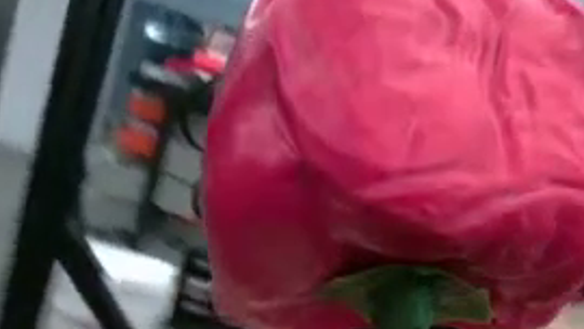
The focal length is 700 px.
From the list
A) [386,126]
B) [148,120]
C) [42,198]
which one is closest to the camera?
[386,126]

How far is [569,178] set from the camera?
0.336 feet

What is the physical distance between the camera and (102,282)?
2.093ft

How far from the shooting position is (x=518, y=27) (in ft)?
0.361

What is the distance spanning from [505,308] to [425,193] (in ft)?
0.099

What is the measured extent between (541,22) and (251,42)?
46mm

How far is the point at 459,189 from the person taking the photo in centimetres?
9.8

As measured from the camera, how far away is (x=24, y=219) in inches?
24.59

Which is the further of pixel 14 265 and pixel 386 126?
pixel 14 265

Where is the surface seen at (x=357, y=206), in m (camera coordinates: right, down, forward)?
(0.009, 0.006, 0.097)

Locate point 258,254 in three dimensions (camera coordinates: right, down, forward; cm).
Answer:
(-0.5, 1.5, 11.4)

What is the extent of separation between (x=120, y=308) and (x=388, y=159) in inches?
23.10

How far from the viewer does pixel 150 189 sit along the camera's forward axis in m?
2.557

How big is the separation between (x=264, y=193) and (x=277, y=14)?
2.8 cm

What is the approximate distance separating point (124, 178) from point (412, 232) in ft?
8.322

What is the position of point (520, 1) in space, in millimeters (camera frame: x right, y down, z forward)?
(36, -26, 112)

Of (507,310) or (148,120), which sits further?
(148,120)

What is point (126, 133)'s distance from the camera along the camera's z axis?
255.3 centimetres

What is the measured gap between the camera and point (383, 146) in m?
0.098

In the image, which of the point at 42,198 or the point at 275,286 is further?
the point at 42,198

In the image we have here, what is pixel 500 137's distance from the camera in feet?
0.336

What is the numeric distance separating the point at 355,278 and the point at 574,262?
0.034 metres

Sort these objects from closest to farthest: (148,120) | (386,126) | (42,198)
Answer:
(386,126) → (42,198) → (148,120)
